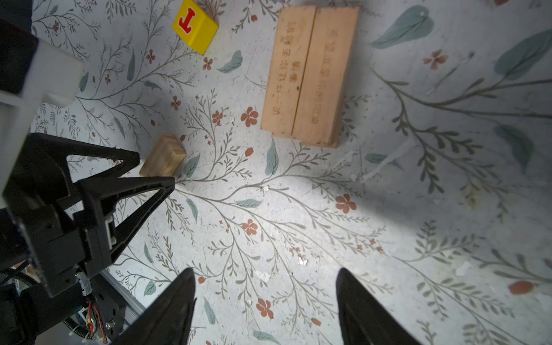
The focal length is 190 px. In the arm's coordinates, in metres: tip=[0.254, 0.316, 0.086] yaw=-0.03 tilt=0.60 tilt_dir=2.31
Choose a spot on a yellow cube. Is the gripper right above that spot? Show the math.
Yellow cube: at (194, 25)
Going straight down, the gripper lands at: (302, 227)
Offset right in the picture ~ -0.089 m
Offset up in the picture ~ 0.163 m
Picture right, in the arm's axes = (cos(yaw), sin(yaw)) = (cos(-0.03), sin(-0.03)) = (1.000, -0.030)
Picture up, in the arm's axes = (-sin(yaw), cos(yaw)) = (0.030, 1.000)
Move = offset right * picture right + offset up * picture up = -0.089 * (1.000, -0.030) + 0.163 * (0.030, 1.000) = (-0.084, 0.166) m
Goal = tip + move = (0.254, 0.316) + (-0.084, 0.166) = (0.170, 0.482) m
Distance to move = sqrt((-0.084)**2 + 0.166**2) = 0.186 m
Lined up (within 0.02 m)? 0.186 >= 0.02, so no
